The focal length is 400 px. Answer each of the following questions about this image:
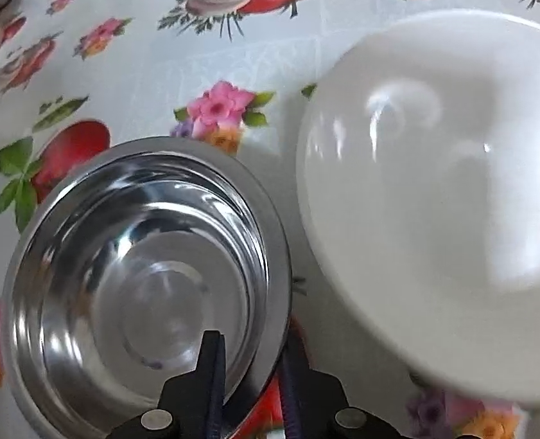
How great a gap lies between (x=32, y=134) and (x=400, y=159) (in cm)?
26.5

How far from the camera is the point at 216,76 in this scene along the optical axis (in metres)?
0.222

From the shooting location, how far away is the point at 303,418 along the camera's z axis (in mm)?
84

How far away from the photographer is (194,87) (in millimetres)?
222

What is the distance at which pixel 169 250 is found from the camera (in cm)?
16.8

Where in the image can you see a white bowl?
(491,202)

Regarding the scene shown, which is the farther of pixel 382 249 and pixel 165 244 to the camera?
pixel 165 244

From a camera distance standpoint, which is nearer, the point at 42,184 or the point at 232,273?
the point at 232,273

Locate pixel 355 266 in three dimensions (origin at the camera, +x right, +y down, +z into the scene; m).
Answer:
(0.019, 0.010, 0.084)

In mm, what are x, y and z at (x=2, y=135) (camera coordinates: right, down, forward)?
(-223, -74, 272)

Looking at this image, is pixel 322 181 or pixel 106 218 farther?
pixel 106 218

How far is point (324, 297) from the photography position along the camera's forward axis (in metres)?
0.149

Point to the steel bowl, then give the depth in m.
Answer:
(142,277), 0.168 m

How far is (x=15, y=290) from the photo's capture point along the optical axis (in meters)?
0.142

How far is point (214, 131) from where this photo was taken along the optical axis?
202 millimetres

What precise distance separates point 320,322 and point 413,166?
67 mm

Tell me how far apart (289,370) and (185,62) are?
204 millimetres

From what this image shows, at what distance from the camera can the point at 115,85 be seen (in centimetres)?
24.8
